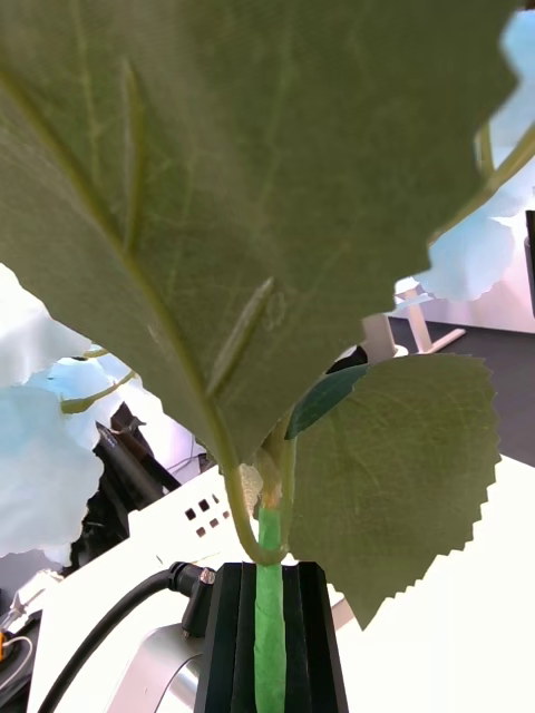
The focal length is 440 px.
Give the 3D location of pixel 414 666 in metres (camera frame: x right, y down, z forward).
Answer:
(0.150, 0.305, 0.428)

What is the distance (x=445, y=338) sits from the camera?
2.709 meters

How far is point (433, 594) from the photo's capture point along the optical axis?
0.487 m

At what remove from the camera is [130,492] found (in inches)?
43.76

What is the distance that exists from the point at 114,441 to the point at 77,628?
0.464 metres

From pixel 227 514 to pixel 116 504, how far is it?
498 mm

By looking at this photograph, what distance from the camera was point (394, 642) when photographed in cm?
45.7

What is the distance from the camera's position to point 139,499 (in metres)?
1.117

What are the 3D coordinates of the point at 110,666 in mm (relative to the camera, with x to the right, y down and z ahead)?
(-203, 417, 584)

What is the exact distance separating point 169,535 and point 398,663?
0.381m

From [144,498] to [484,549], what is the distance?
32.80 inches

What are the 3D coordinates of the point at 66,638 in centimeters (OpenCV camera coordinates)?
(-30.1, 43.3, 66.7)

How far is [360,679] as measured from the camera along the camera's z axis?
1.435 feet

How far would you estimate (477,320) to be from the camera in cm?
265.1

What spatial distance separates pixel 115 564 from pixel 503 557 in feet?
2.085

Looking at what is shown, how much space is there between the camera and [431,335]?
2892 mm

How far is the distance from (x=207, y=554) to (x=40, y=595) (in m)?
1.536

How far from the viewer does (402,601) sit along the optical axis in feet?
1.623
